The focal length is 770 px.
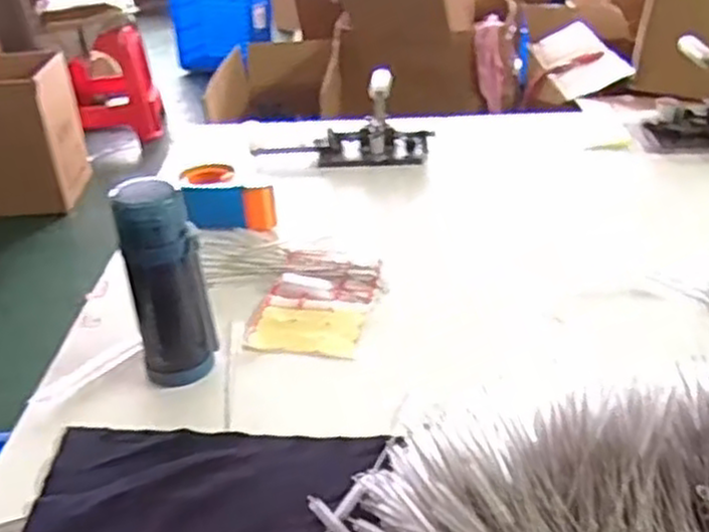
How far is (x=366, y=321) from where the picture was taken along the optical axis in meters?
0.802

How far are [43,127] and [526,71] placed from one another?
4.572 feet

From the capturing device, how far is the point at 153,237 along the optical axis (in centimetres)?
66.2

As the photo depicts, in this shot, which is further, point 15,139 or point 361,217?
point 15,139

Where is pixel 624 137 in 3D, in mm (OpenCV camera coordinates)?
(398, -190, 1141)

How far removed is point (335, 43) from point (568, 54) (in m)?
0.659

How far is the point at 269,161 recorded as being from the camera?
3.682ft

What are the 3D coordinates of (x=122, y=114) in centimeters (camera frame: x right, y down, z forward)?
(-71.6, -46.8, 238.4)

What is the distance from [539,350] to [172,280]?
34.3 cm

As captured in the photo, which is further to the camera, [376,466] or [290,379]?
[290,379]

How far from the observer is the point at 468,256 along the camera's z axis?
91.5 centimetres

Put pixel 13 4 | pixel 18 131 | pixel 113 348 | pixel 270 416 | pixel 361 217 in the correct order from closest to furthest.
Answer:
pixel 270 416
pixel 113 348
pixel 361 217
pixel 18 131
pixel 13 4

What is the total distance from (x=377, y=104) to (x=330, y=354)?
50.6 centimetres

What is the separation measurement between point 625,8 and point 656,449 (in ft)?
6.668

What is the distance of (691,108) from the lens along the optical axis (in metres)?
1.125

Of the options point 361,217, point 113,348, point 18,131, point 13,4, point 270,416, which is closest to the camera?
point 270,416

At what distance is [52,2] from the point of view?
2268 millimetres

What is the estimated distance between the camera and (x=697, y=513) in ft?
1.808

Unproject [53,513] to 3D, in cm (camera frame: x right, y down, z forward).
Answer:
(-23.8, 19.5, 61.0)

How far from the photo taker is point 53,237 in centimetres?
205.4

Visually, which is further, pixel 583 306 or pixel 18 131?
pixel 18 131

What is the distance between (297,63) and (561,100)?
29.23 inches

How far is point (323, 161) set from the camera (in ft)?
3.711
